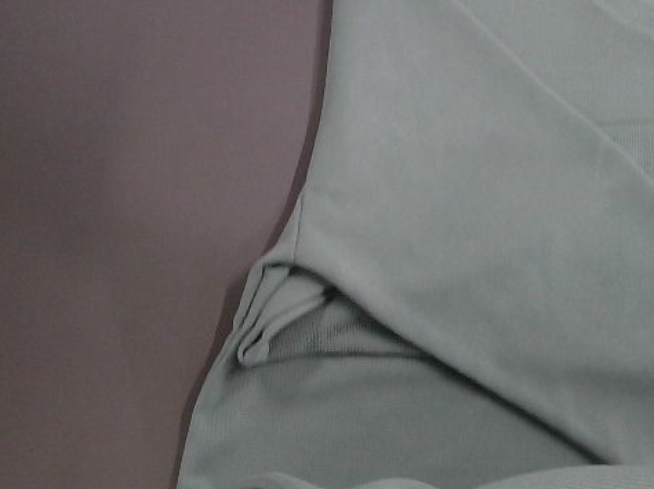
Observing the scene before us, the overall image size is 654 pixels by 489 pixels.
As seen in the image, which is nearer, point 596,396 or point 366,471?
point 366,471

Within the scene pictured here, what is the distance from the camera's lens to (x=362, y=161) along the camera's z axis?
1.206 ft

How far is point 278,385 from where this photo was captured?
0.348 m

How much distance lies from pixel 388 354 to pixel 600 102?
20.3cm

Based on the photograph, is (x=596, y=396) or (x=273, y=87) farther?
(x=596, y=396)

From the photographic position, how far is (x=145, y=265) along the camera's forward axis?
33.8 centimetres

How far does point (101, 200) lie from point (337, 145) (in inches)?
5.26

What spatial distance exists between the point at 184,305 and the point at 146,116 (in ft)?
0.344

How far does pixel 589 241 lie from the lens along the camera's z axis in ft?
1.301

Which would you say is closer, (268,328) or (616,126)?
(268,328)

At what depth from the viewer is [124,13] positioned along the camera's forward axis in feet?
1.131

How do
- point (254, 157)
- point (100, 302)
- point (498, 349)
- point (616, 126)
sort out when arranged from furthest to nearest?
point (616, 126) > point (498, 349) > point (254, 157) > point (100, 302)

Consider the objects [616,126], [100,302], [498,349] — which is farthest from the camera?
[616,126]

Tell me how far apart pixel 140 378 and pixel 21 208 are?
0.109 meters

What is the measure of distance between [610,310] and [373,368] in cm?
15.0

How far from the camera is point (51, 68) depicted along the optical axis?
0.334 metres

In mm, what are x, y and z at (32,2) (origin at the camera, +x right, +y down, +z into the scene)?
(-159, -131, 335)

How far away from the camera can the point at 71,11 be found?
339mm

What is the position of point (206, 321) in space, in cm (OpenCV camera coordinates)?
(-6.5, 4.2, 34.3)

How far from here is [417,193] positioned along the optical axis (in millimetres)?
374

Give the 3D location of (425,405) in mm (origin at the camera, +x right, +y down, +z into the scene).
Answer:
(55, 91, 366)

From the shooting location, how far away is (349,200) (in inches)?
14.34

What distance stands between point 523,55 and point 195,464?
0.991ft
